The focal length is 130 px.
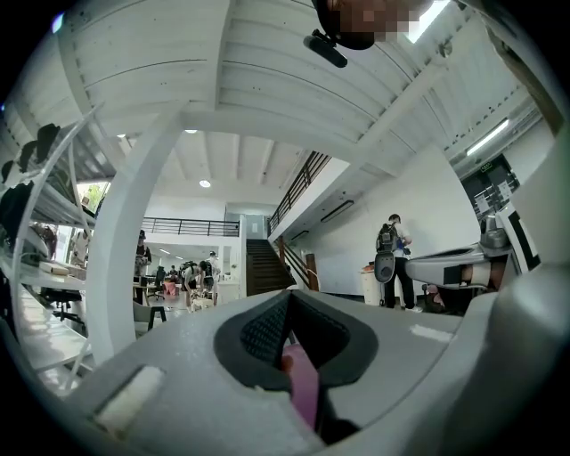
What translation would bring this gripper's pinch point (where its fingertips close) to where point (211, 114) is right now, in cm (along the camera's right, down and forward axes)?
(-77.9, -117.7, 92.8)

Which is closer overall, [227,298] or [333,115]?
[333,115]

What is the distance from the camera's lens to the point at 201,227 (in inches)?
203.86

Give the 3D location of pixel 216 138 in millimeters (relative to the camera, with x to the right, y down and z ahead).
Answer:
(-2222, -2718, 3557)

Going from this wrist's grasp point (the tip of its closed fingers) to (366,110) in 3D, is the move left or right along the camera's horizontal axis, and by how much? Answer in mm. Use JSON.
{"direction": "right", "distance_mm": 1018}

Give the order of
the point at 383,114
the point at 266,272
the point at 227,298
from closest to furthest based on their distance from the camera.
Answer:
the point at 383,114 < the point at 227,298 < the point at 266,272

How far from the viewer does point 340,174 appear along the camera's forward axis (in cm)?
209.2

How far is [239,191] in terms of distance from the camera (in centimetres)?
578.7

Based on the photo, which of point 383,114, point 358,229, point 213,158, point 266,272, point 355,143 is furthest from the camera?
point 213,158

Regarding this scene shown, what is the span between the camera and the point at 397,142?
163.3cm

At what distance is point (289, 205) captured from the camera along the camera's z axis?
4.36m

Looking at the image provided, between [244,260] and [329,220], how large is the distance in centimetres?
244.4

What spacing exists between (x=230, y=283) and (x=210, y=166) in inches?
173.47

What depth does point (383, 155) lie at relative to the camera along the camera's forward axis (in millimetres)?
1933

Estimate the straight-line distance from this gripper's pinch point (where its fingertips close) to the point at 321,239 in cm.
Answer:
429.0

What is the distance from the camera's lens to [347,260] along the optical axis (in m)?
3.23

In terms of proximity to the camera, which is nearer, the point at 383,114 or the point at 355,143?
the point at 383,114

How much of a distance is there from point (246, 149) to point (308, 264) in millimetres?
4180

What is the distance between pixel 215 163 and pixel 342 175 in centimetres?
457.2

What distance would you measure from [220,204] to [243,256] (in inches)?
165.68

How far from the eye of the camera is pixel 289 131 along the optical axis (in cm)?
136.4

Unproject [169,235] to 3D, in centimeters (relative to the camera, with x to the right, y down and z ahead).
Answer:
(-495.6, 49.7, 460.7)

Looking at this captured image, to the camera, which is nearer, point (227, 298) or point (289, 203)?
point (227, 298)

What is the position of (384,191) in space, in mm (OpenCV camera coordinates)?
(2071, -681, 2451)

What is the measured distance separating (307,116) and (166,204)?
256.99 inches

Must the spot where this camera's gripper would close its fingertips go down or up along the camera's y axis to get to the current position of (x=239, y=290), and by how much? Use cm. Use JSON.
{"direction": "down", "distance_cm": 130.3}

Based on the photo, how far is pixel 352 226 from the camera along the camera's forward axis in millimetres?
3208
